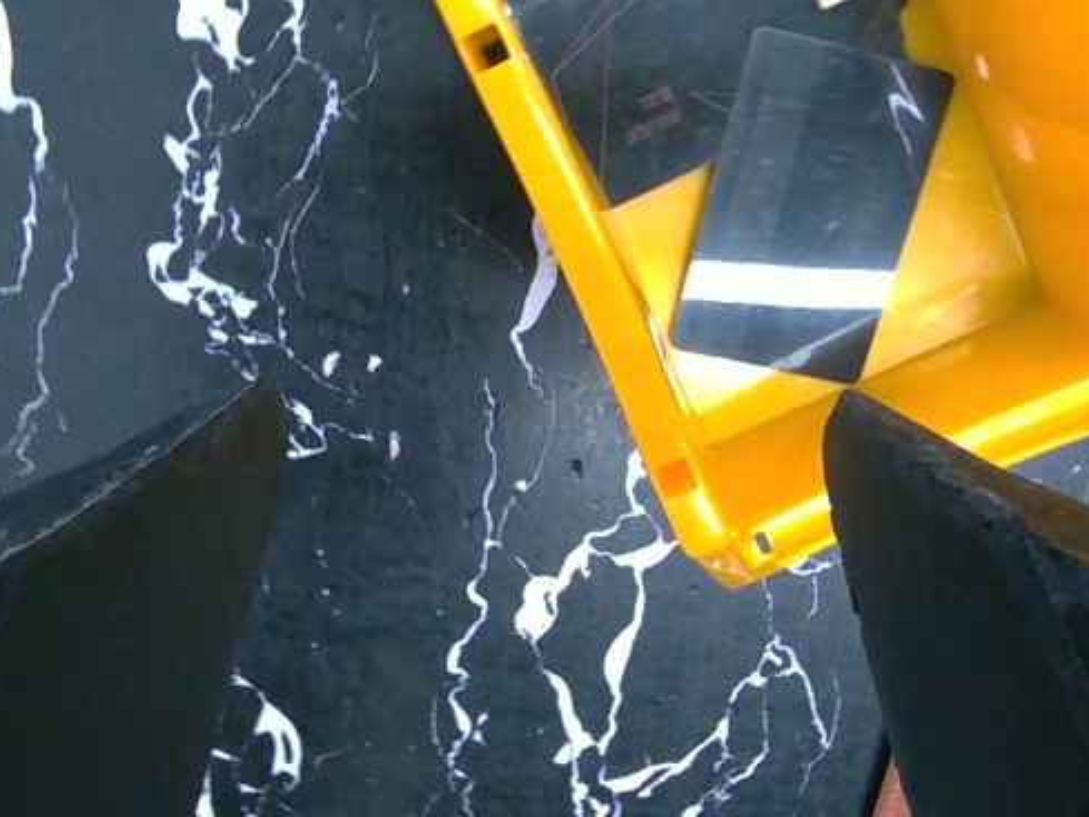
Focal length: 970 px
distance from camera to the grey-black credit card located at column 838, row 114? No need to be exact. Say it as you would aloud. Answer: two hundred forty-three millimetres
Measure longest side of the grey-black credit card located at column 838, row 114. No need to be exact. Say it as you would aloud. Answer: eighty-five millimetres
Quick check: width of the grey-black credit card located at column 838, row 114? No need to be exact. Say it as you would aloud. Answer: fifty-three millimetres
